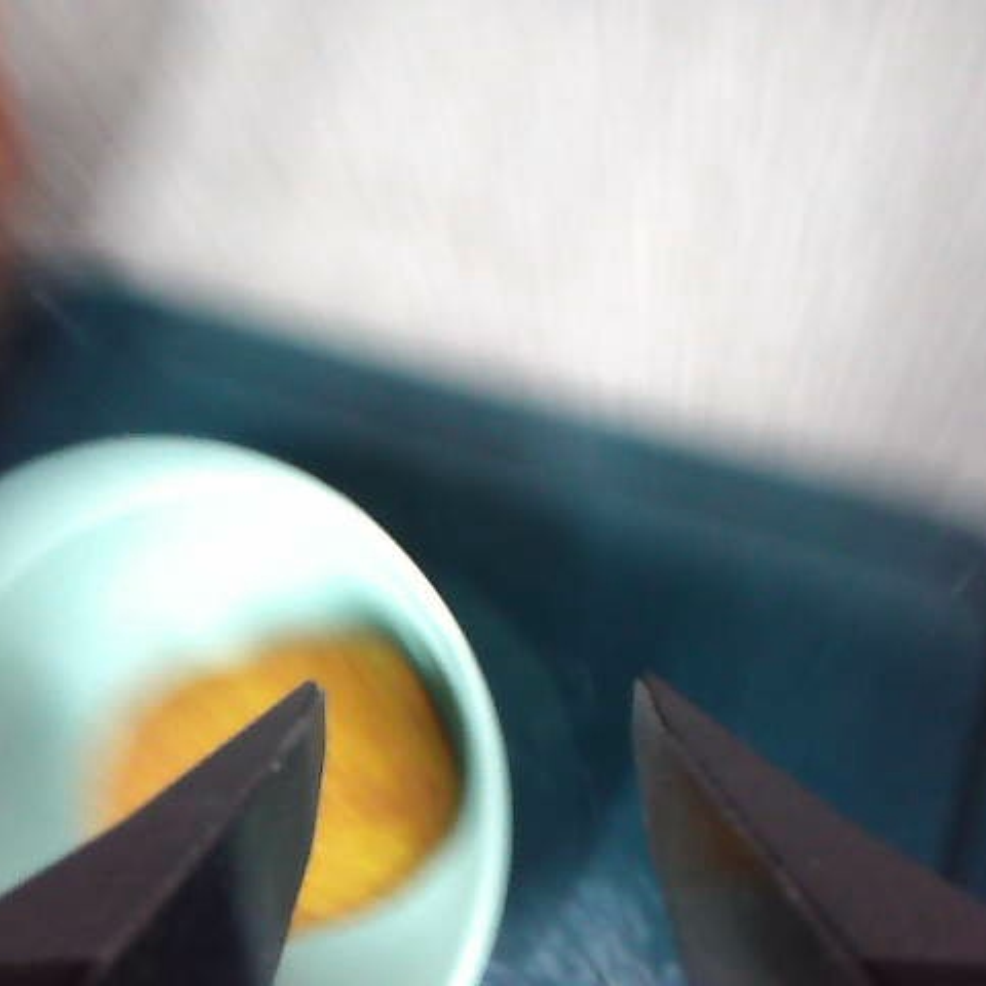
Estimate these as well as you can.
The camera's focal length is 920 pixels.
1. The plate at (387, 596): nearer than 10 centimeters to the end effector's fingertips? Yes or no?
Yes
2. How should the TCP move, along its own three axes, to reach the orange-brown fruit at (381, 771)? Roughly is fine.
Left 0.02 meters, down 0.05 meters, forward 0.05 meters.
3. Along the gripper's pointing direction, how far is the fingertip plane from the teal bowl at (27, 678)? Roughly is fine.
Approx. 0.06 meters.
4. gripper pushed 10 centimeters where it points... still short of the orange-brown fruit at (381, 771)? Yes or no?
No
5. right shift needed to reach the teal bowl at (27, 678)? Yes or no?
No
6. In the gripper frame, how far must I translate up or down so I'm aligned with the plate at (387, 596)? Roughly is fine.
Down 0.02 meters.
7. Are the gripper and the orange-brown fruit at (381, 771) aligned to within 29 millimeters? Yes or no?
No
